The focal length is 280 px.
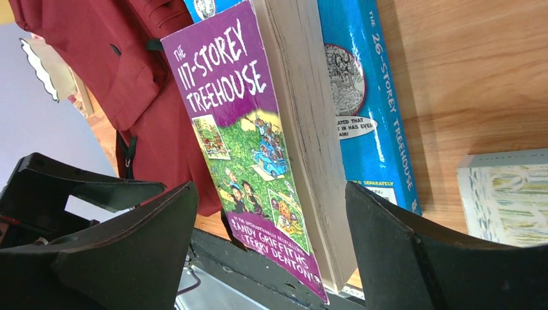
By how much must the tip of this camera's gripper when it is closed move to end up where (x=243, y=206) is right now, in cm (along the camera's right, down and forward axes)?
(-1.8, 2.8, 9.1)

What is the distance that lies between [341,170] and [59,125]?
2.714ft

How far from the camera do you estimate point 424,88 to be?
0.493ft

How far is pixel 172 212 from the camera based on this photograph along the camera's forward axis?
0.113 m

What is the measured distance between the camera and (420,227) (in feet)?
0.276

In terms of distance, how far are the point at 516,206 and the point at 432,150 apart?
49mm

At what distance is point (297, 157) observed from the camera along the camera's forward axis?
15.8cm

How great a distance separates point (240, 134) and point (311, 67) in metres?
0.068

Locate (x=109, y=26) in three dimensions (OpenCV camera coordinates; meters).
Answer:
(-0.168, -0.131, 0.285)

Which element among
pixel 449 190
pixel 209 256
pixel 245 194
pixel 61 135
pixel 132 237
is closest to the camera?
pixel 132 237

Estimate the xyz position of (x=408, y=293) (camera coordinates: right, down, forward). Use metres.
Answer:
(0.040, 0.040, 0.079)

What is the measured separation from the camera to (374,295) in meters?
0.106

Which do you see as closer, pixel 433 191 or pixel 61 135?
pixel 433 191

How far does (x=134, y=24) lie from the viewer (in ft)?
0.894

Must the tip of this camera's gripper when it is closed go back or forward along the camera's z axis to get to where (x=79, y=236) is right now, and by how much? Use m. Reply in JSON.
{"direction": "back", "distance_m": 0.071}

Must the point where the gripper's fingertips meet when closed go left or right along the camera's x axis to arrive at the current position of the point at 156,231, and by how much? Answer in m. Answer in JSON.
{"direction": "left", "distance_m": 0.034}

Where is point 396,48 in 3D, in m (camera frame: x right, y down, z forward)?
(0.068, -0.058, 0.150)

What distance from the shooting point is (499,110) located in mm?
132

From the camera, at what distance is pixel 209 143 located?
233mm

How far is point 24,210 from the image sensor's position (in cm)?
23.9

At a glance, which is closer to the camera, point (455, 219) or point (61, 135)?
point (455, 219)

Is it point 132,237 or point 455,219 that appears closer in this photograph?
point 132,237

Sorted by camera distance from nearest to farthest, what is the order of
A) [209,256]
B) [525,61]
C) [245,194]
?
[525,61] → [245,194] → [209,256]

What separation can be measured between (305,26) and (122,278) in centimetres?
13.4

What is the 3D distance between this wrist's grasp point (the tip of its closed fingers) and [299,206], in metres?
0.037

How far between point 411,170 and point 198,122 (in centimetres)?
16.2

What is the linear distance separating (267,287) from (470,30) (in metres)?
0.387
